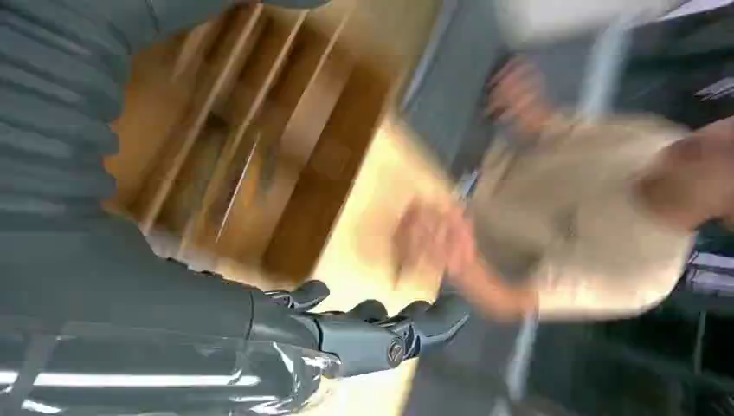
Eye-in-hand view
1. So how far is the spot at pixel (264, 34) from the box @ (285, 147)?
Around 10.1 centimeters.
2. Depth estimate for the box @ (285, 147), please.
Around 36.5 centimeters.
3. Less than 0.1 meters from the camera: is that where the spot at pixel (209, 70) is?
No.
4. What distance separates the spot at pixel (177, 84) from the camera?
Around 29.0 centimeters.
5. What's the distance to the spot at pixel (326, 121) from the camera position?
Around 39.1 centimeters.
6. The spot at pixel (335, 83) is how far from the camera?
Around 39.6 centimeters.
